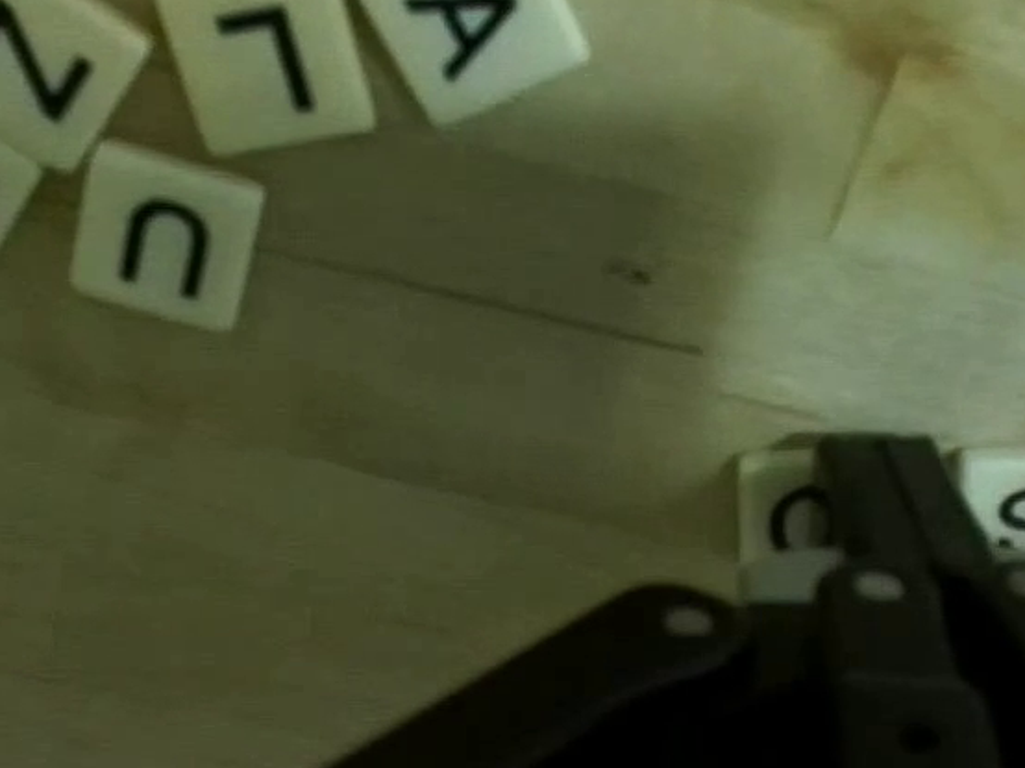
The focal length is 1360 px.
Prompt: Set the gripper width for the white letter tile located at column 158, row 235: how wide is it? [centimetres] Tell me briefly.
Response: 2 centimeters

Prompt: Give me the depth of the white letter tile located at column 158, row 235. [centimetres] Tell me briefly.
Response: Roughly 15 centimeters.

